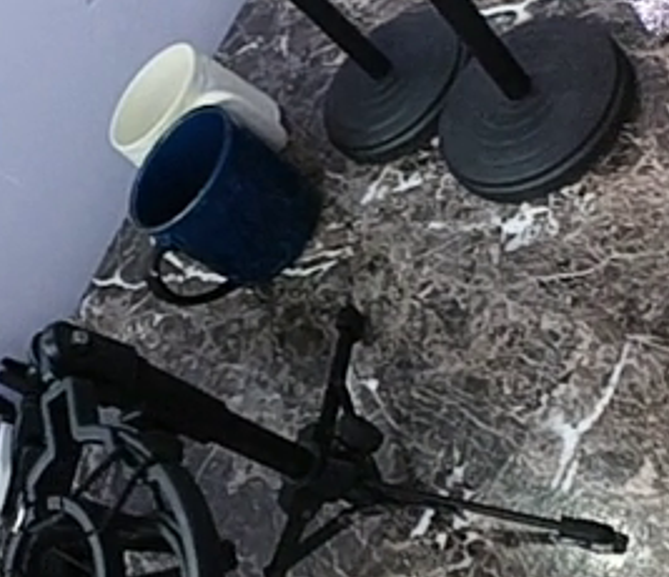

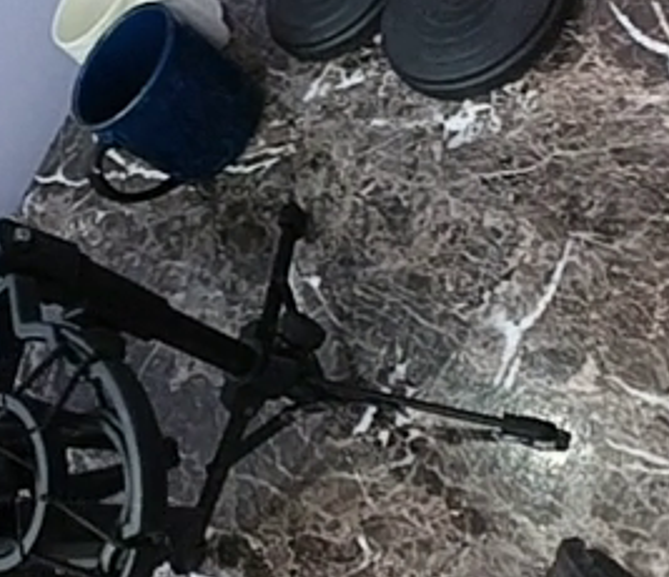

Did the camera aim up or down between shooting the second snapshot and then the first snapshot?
up
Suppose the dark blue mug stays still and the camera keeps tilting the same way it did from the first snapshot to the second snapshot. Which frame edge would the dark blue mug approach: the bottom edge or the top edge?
the top edge
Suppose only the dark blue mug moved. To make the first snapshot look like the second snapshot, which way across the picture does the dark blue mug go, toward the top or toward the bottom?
toward the top
